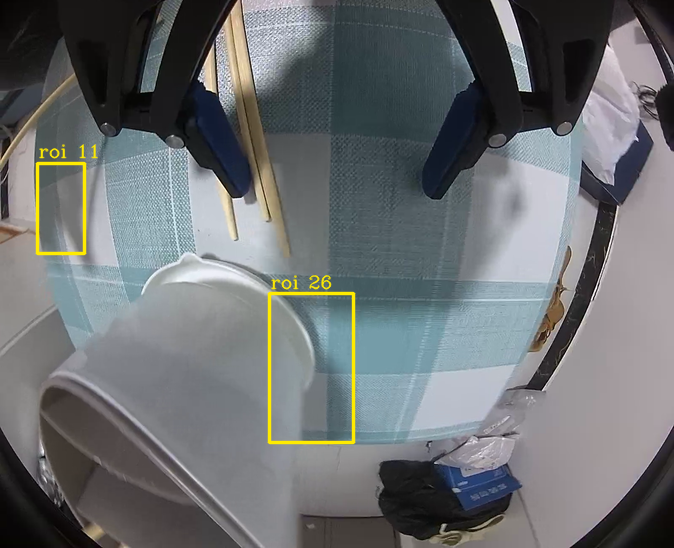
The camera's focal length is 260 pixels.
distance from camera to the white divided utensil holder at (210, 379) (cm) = 6.3
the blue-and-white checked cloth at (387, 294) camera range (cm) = 13.5
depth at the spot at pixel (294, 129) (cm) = 10.6
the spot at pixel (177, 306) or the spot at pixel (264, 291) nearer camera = spot at pixel (177, 306)
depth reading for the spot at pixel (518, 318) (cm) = 13.9
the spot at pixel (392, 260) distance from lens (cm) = 12.8
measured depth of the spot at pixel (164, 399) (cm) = 4.7
